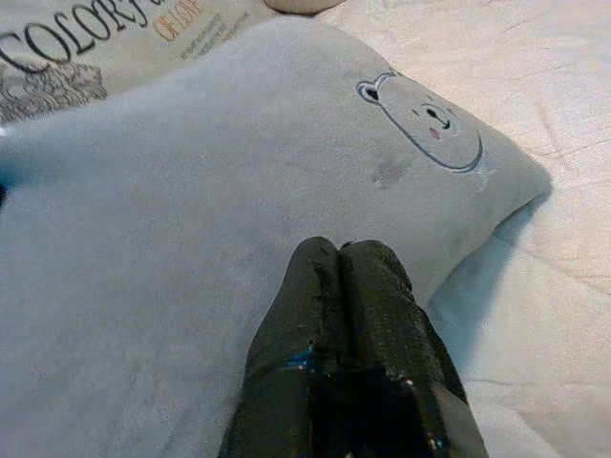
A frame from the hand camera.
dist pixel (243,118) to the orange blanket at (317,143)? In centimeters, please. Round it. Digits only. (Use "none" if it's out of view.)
none
Calculate the distance from pixel (582,48) to pixel (232,236). In centimeters, please. Round it. Digits only.
46
how far away is pixel (567,357) from the camera in this shot
In centimeters, please. Round it. Digits only.
22
